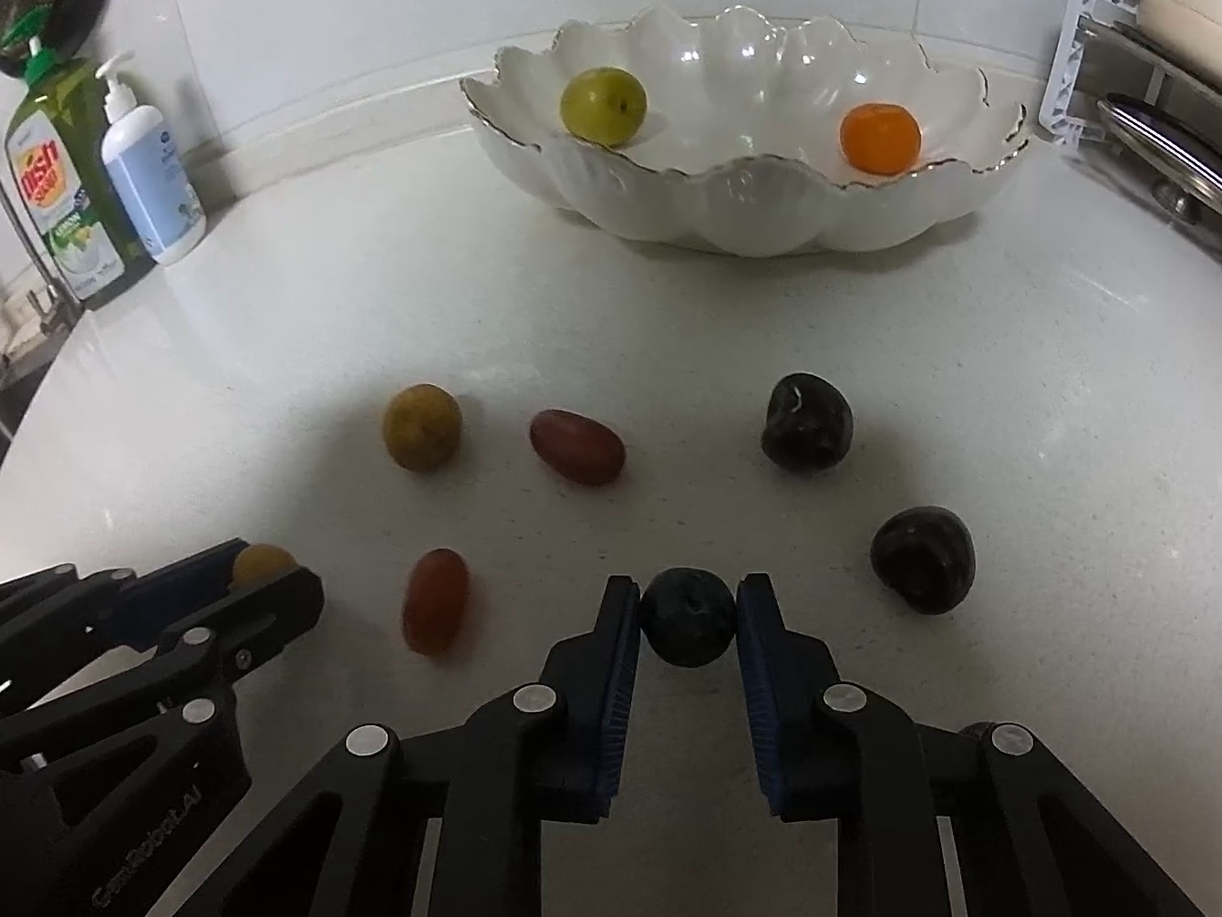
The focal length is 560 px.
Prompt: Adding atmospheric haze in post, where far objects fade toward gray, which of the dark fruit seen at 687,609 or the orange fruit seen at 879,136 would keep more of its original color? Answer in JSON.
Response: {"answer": "the dark fruit"}

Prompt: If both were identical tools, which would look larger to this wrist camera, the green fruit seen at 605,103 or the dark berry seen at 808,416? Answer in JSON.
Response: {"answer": "the dark berry"}

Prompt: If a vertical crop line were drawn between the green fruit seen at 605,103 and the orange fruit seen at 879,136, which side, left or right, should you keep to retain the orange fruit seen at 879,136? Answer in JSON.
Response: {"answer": "right"}

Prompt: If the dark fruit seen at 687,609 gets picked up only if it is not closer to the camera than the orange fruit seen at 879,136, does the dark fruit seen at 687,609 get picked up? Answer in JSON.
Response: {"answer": "no"}

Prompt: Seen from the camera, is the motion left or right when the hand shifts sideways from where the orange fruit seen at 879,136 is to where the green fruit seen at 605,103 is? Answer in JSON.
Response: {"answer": "left"}

